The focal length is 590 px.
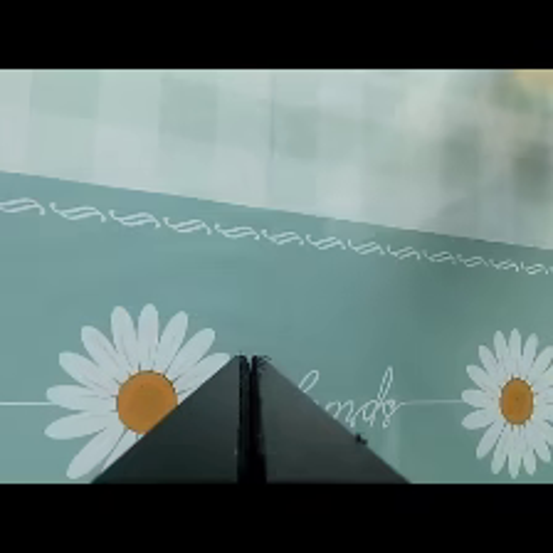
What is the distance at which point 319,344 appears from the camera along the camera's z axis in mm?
419

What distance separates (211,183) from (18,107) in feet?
0.407

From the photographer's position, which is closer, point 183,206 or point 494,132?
point 183,206

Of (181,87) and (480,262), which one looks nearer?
(181,87)

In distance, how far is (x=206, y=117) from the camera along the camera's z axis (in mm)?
395

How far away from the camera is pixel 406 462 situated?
1.450 feet

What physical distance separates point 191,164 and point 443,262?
21.8 centimetres

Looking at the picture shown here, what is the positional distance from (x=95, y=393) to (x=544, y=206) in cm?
41.6

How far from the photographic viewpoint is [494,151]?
50.6cm

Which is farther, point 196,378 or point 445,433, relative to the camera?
point 445,433

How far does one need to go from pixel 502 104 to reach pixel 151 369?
14.82 inches

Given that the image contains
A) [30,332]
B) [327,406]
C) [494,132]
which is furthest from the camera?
[494,132]

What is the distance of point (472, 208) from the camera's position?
0.491 meters

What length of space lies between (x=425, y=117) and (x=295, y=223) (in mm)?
153

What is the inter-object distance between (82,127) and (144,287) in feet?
0.342

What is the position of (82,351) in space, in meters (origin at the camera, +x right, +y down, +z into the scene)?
(-0.103, 0.039, 0.350)

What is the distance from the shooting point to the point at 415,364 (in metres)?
0.453

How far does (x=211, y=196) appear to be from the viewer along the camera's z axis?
15.45 inches

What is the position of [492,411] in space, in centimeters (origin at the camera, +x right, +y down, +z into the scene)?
(19.1, 10.2, 48.2)

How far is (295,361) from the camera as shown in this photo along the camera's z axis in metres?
0.410

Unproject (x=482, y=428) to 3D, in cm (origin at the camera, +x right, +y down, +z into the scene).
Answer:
(18.1, 11.4, 47.6)

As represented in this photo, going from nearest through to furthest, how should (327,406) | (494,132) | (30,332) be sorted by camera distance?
1. (30,332)
2. (327,406)
3. (494,132)

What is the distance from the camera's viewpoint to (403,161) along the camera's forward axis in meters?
0.463
